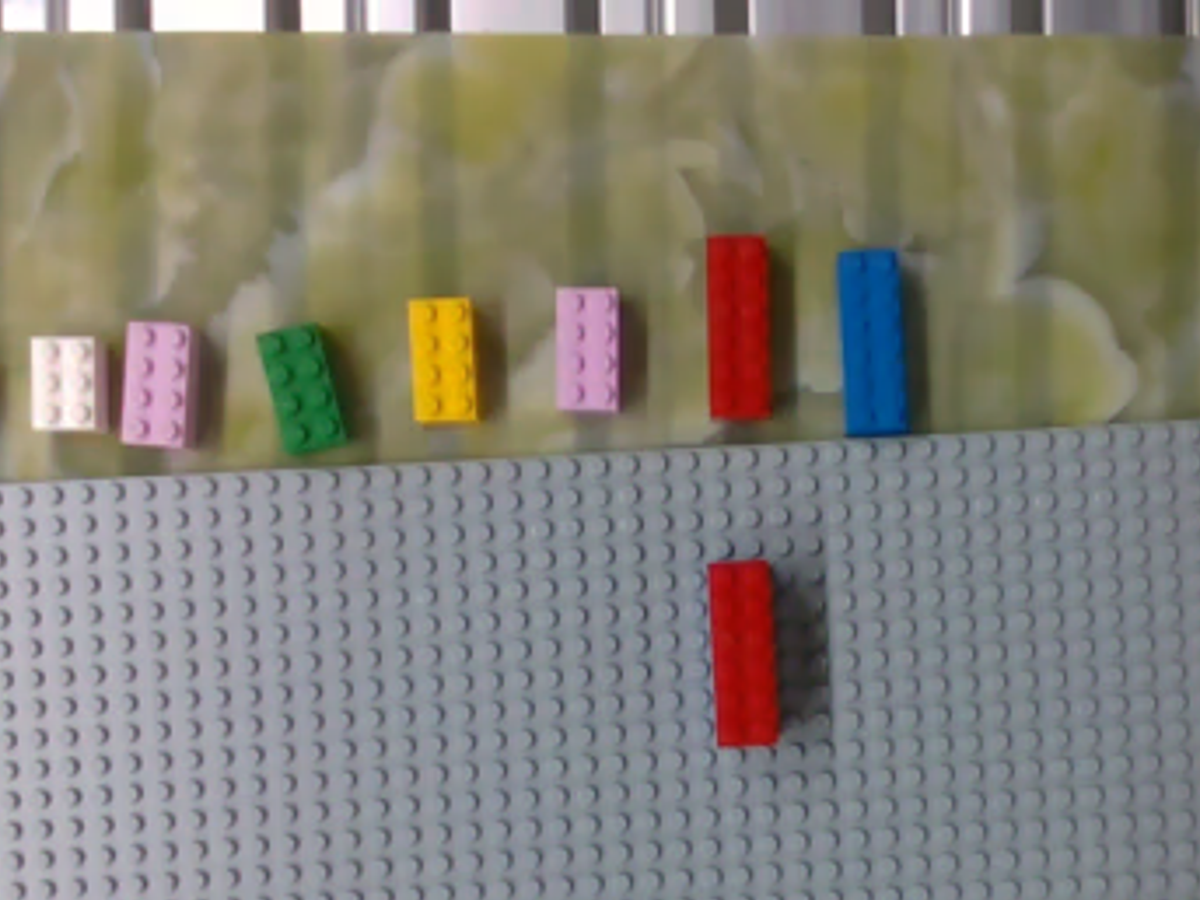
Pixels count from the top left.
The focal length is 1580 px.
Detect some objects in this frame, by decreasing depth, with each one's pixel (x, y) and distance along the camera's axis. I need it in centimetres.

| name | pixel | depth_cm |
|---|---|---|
| blue lego brick | [869, 281] | 41.9 |
| red lego brick | [736, 264] | 41.5 |
| purple lego brick | [586, 316] | 41.5 |
| yellow lego brick | [442, 351] | 41.3 |
| white lego brick | [71, 393] | 41.2 |
| pink lego brick | [162, 358] | 41.2 |
| green lego brick | [306, 400] | 41.2 |
| red lego brick | [743, 625] | 40.7 |

